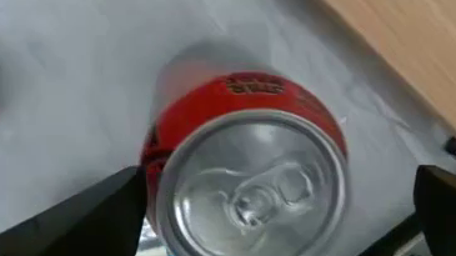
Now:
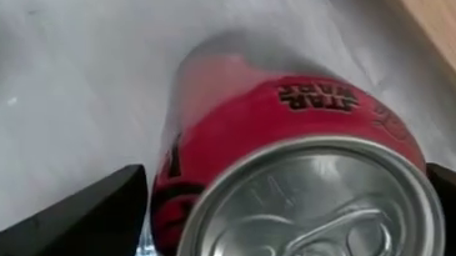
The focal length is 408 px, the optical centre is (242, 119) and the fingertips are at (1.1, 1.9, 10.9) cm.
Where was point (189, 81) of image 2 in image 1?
[165, 84]
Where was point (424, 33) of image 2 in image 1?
[358, 35]
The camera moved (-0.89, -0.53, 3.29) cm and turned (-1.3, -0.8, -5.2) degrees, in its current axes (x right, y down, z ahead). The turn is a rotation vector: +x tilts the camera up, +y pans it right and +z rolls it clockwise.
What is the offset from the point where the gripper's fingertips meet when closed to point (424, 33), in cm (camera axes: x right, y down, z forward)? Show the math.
Match in image 1: (358, 35)
Lens distortion: small
With the camera's turn undone = (358, 35) rotated by (1.3, 0.8, 5.2) degrees = (372, 36)
Parallax in x = 372 - 424 = -52 px
Pixels from centre = 372 - 242 = 130 px
Depth = (focal length * move right - pixels from centre * move ahead) / parallax = (408 * (-0.89) - 130 * 3.29) / (-52) = (-363.12 - 427.7) / (-52) = -790.82 / (-52) = 15.2 cm
Right of the camera = (x - centre x) * depth / focal length = (424 - 242) * 15.2 / 408 = 6.8 cm
Down from the camera = (y - centre y) * depth / focal length = (33 - 119) * 15.2 / 408 = -3.2 cm
From the fingertips = (right, down, depth) - fingertips = (6.8, -3.2, 15.2) - (1.1, 1.9, 10.9) = (5.7, -5.1, 4.3) cm
Would the fingertips close on that exact spot? no
